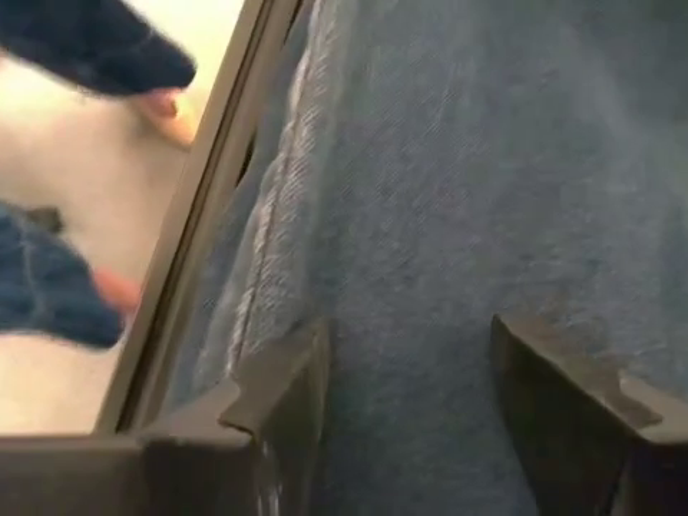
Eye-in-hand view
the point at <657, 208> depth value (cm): 12.5
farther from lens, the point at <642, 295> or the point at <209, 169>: point at <209, 169>
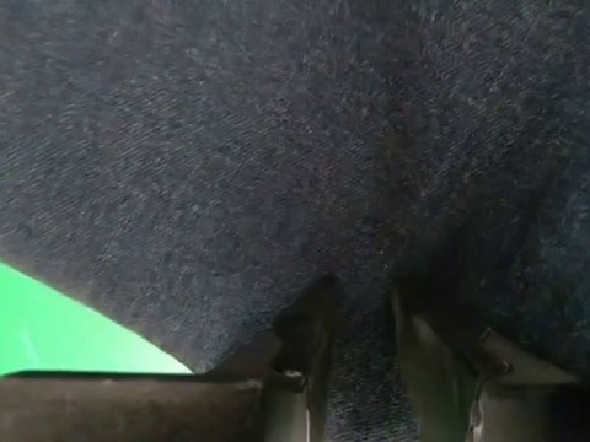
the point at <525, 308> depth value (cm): 9.9
